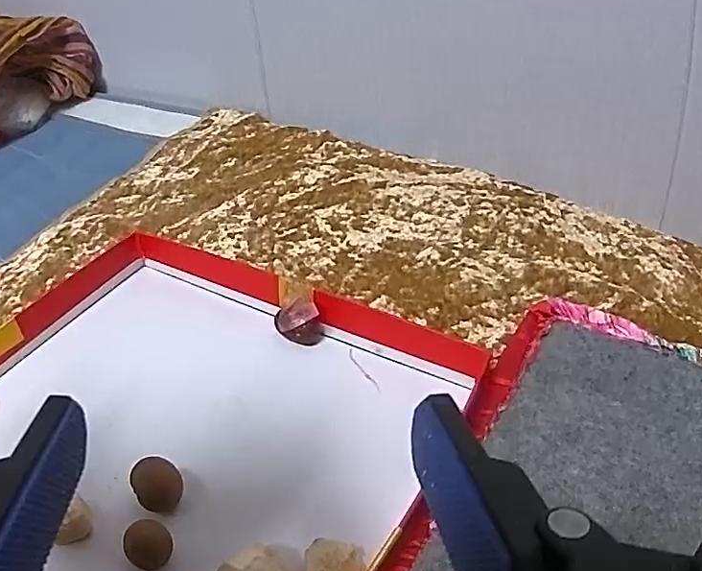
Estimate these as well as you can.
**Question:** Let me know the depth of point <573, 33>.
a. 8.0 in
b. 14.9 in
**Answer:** b

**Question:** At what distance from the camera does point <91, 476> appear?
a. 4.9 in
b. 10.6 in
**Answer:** b

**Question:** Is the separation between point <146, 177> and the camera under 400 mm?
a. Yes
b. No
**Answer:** b

